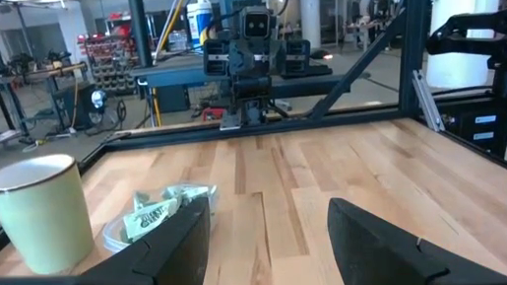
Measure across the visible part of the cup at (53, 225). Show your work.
Actual span ≈ 11.7 cm
Opposite edges: (21, 161), (73, 265)
Span in pixels = √((73 - 21)² + (265 - 161)²) = 116 px
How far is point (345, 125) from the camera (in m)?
0.530
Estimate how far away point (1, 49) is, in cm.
313.3
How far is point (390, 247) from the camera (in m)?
0.070
